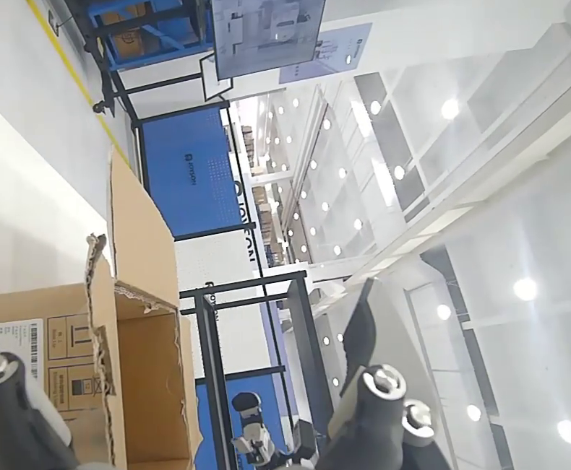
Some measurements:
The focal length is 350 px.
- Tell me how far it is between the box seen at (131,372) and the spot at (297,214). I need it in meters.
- roughly 6.50 metres
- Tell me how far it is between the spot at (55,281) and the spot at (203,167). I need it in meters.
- roughly 3.44 metres
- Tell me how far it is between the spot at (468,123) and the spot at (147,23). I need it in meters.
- roughly 5.12 metres
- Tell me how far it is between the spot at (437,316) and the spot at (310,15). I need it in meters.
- roughly 5.38 metres
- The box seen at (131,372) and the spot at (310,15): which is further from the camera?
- the spot at (310,15)
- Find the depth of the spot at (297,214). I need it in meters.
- roughly 6.97 metres
